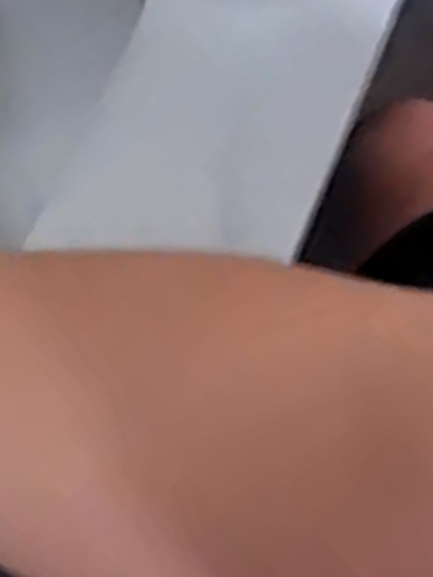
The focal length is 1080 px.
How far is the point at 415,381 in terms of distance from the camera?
30.1cm

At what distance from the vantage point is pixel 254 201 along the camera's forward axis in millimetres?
407

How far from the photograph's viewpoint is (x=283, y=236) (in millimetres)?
399

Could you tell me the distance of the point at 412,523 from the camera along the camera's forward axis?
0.292m

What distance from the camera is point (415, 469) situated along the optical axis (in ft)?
0.970

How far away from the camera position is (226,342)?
0.992 feet

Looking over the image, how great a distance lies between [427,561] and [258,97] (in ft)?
0.642

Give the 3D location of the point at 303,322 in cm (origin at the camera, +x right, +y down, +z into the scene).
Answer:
(2.4, 0.9, 30.9)

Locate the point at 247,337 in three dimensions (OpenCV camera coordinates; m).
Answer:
(0.008, 0.013, 0.304)

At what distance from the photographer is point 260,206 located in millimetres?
405

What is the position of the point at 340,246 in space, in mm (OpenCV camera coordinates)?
(74, -26, 657)

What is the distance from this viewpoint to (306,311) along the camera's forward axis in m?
0.313

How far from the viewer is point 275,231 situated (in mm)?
400
